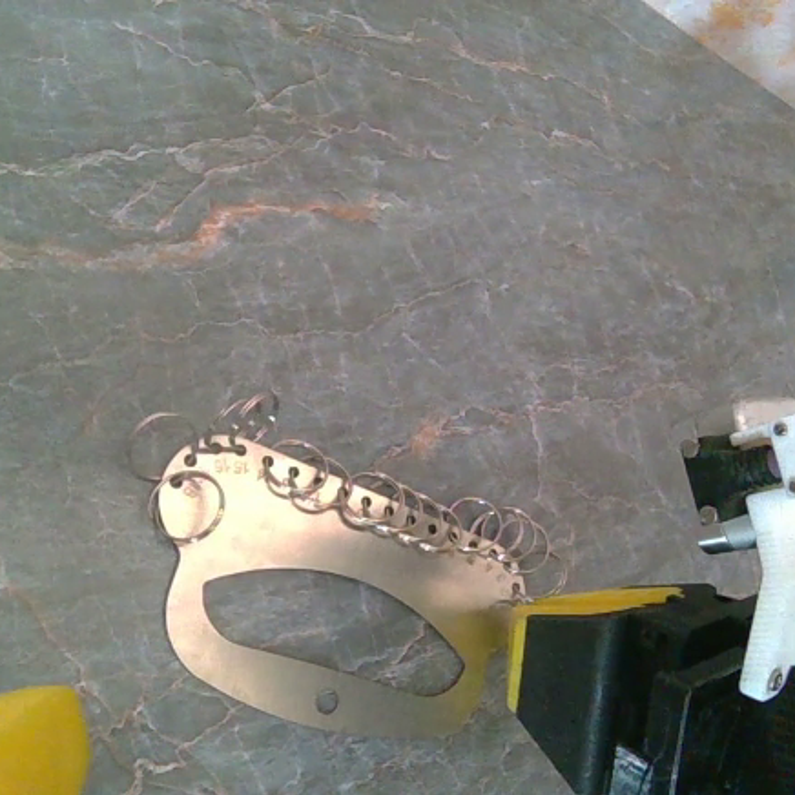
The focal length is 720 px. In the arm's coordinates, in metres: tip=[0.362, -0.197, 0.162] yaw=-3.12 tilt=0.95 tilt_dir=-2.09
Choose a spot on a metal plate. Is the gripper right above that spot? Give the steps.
Metal plate: at (454, 591)
Going straight down, the gripper lands at: (140, 693)
Error right in the picture ≈ 0.114 m
Error up in the picture ≈ 0.037 m
Picture right, in the arm's axes = (cos(yaw), sin(yaw)) = (cos(-3.12), sin(-3.12)) = (-1.000, -0.022)
Picture up, in the arm's axes = (-sin(yaw), cos(yaw)) = (0.022, -1.000)
Move = error right · picture right + error up · picture up = 0.114 · (-1.000, -0.022) + 0.037 · (0.022, -1.000) = (-0.113, -0.040) m
Target = tip + move = (0.362, -0.197) + (-0.113, -0.040) = (0.249, -0.237) m
Length of the move = √((-0.113)² + (-0.040)²) = 0.120 m
Lined up (within 0.02 m)? 0.120 ≥ 0.02, so no
